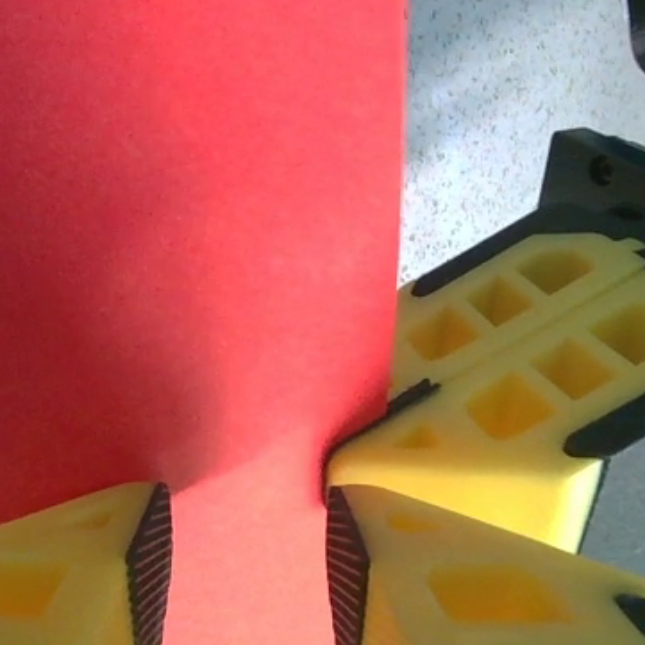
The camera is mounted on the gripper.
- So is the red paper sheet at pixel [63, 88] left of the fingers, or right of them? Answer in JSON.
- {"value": "left"}
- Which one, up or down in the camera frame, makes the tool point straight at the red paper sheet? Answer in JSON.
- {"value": "up"}
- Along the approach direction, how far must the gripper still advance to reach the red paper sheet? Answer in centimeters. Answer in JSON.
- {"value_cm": 0.7}
